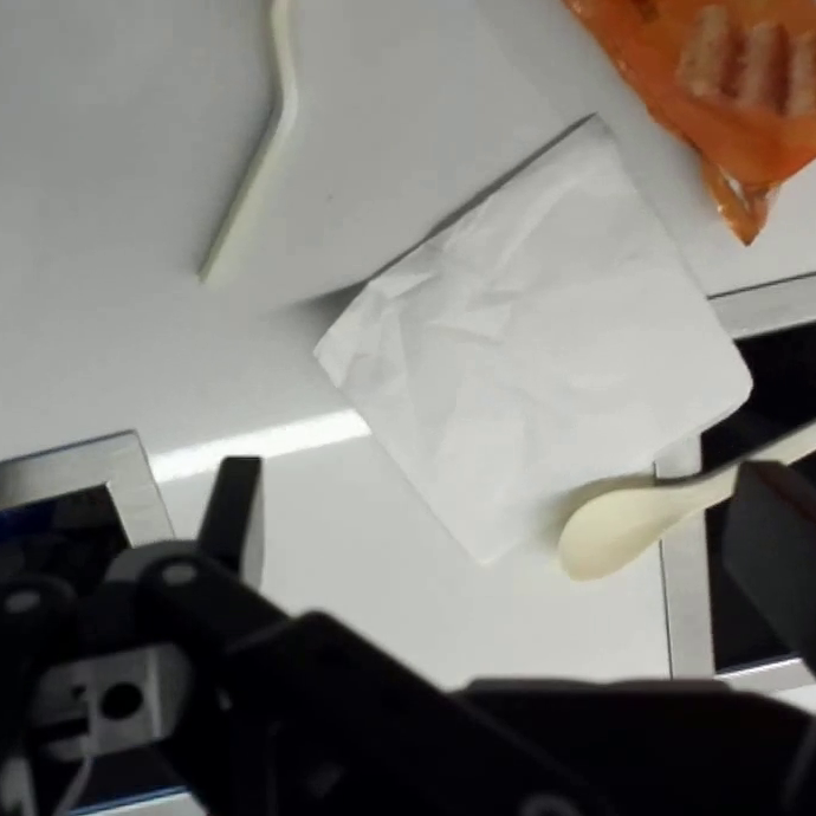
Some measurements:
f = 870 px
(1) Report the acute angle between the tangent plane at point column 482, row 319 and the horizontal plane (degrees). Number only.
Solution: 3
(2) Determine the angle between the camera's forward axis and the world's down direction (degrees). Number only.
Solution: 26
